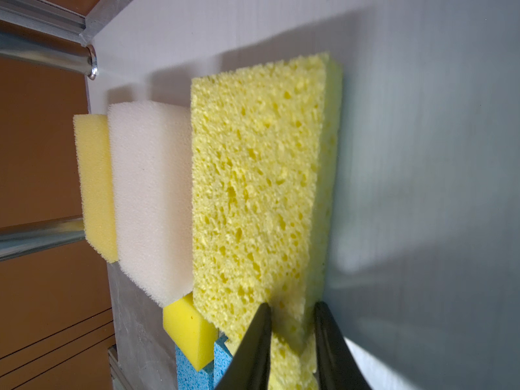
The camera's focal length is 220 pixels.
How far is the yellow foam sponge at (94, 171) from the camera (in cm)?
17.2
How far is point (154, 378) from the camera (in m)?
0.41
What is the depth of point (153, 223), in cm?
12.3
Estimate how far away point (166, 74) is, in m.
0.15
